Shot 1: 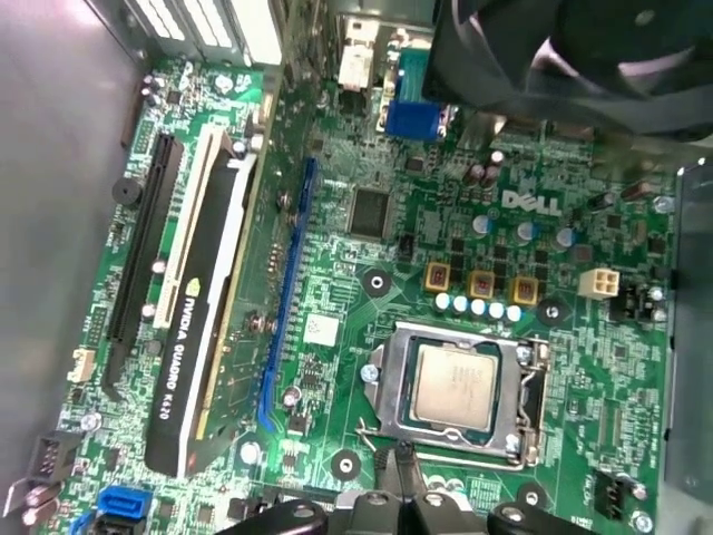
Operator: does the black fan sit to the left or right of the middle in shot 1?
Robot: right
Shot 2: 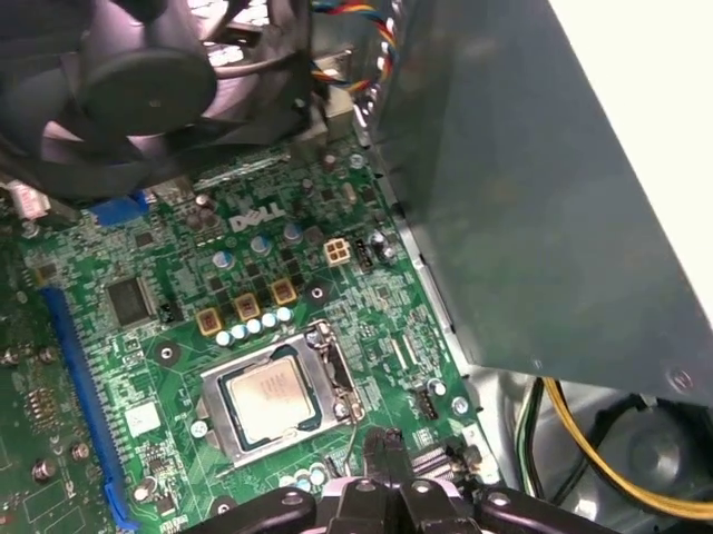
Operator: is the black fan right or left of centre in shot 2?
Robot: left
